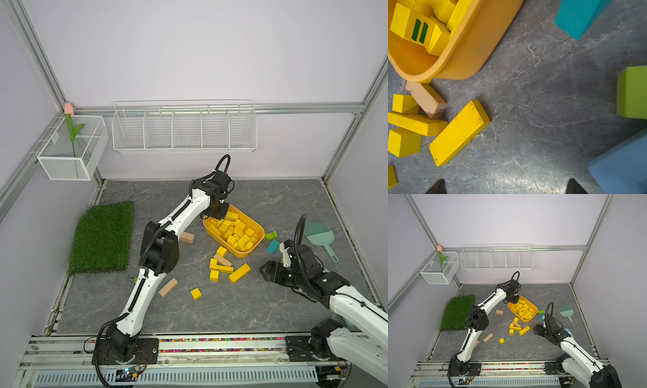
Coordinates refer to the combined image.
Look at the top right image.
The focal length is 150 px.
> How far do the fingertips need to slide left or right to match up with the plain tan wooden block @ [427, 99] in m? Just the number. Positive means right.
-0.105
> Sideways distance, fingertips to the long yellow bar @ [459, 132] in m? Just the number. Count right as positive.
-0.053
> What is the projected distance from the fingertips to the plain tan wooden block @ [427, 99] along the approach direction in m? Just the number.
0.123
